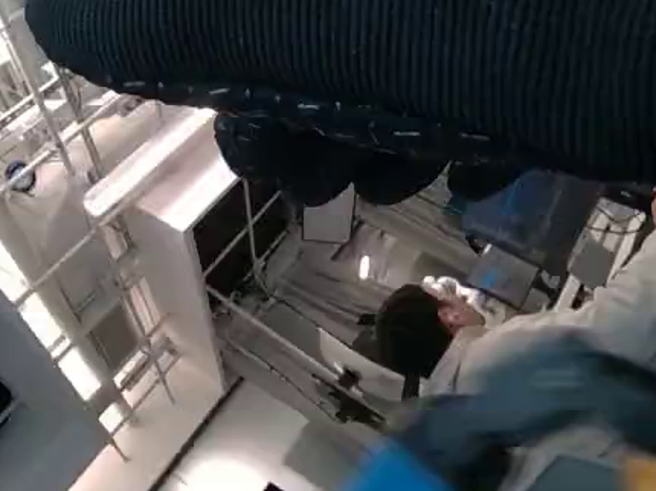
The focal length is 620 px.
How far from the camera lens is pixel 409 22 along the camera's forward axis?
81 mm

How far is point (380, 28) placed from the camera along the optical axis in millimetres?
82

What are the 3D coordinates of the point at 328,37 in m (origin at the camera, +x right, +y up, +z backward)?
(0.000, 0.028, -0.084)

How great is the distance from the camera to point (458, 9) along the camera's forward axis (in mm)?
79

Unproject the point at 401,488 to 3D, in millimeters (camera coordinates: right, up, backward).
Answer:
(27, -88, -221)

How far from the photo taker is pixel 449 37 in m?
0.079

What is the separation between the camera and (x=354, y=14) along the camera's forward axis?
82mm

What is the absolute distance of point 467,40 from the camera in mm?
79

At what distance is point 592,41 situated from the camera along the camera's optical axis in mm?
75

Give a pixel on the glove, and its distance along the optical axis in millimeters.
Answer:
(469, 35), 79 millimeters

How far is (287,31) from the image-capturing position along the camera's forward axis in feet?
0.283
